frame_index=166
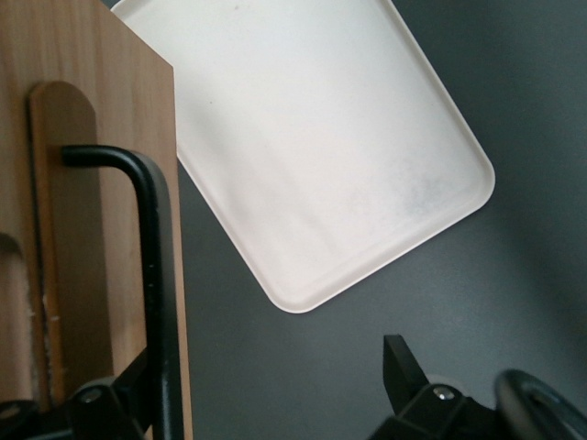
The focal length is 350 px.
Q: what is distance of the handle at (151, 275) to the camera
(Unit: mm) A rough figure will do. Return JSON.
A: {"value_mm": 114}
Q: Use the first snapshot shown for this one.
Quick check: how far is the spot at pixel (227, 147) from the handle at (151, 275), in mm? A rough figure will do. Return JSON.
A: {"value_mm": 281}
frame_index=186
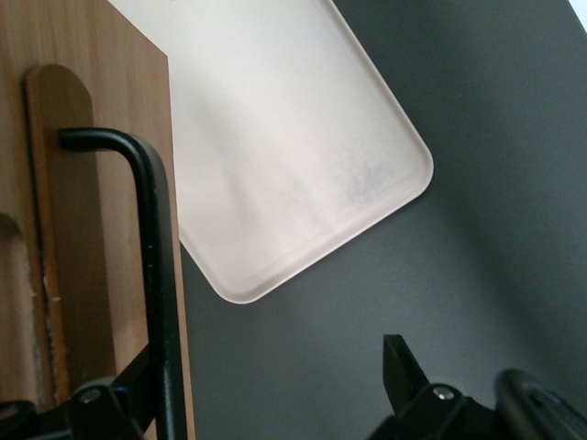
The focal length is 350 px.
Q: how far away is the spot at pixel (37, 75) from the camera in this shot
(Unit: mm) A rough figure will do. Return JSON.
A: {"value_mm": 115}
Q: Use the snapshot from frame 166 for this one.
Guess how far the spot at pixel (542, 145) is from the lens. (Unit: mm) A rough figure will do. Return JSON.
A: {"value_mm": 356}
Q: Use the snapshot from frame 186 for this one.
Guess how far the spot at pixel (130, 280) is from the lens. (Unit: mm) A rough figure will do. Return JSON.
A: {"value_mm": 163}
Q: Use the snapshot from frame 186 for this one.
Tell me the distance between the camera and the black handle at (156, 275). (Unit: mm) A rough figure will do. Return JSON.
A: {"value_mm": 115}
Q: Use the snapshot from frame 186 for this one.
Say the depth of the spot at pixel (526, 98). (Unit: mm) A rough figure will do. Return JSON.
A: {"value_mm": 349}
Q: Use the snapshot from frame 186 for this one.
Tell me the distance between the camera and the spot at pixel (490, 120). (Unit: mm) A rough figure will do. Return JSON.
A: {"value_mm": 353}
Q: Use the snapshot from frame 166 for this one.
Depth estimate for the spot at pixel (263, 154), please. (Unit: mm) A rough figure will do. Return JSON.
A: {"value_mm": 375}
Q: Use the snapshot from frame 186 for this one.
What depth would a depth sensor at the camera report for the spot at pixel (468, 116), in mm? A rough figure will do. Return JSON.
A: {"value_mm": 354}
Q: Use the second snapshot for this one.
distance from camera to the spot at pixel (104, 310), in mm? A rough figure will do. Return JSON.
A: {"value_mm": 141}
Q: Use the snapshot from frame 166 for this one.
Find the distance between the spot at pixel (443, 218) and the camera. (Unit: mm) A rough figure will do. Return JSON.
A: {"value_mm": 368}
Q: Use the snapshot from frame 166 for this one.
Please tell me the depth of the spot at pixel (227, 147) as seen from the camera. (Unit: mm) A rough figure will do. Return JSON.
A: {"value_mm": 376}
